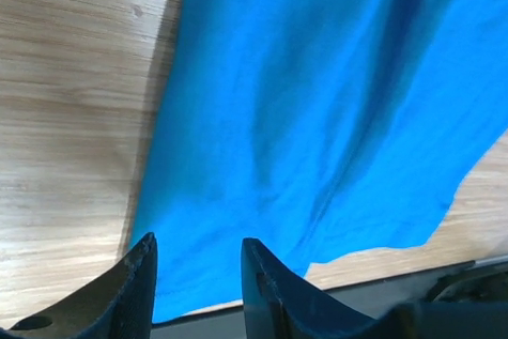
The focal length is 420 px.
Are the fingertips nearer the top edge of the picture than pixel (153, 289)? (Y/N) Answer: Y
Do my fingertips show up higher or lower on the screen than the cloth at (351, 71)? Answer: lower
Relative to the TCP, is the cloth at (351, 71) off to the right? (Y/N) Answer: Y
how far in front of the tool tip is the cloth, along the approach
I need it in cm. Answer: 4.5 centimetres
